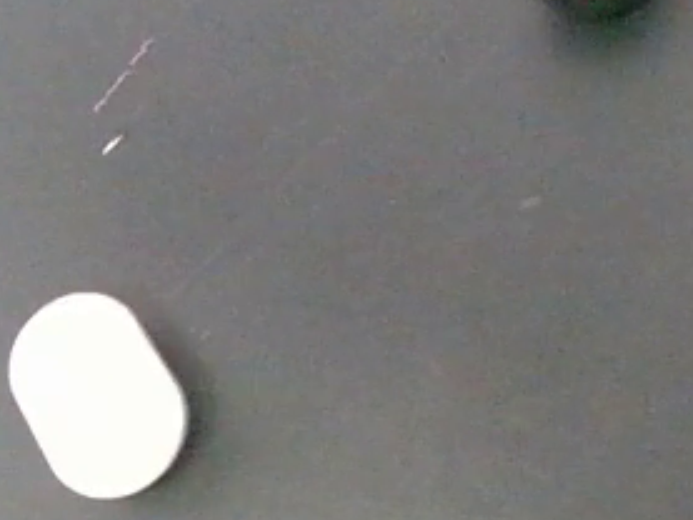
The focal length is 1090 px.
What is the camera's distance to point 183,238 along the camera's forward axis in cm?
34.6

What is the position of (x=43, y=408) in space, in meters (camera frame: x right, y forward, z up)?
(-0.085, 0.313, -0.043)

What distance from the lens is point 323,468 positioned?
0.28m

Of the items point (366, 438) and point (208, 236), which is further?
point (208, 236)

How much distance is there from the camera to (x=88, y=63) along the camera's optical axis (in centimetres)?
40.7

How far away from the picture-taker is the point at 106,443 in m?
0.30

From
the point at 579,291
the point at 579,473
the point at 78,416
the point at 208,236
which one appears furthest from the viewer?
the point at 208,236

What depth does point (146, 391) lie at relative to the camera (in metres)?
0.31

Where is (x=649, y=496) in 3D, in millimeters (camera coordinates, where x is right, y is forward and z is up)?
(71, 244, -55)

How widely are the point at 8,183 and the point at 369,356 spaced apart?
0.17 metres

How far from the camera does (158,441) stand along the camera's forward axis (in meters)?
0.30

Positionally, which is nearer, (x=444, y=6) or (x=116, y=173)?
(x=444, y=6)

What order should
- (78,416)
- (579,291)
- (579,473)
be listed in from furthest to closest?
(78,416)
(579,291)
(579,473)

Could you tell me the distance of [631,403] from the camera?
0.844 ft

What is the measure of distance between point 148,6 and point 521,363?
21.0cm

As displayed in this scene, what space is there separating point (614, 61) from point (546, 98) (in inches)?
0.84

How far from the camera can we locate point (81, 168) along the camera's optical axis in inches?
15.00

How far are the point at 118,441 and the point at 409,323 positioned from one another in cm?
8.6

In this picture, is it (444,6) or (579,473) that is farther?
(444,6)

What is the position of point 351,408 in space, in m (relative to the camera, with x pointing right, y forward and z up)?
(0.002, 0.290, -0.040)

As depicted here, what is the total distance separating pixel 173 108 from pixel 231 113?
0.02 m

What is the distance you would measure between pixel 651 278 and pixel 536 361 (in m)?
0.04

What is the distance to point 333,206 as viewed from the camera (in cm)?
32.7
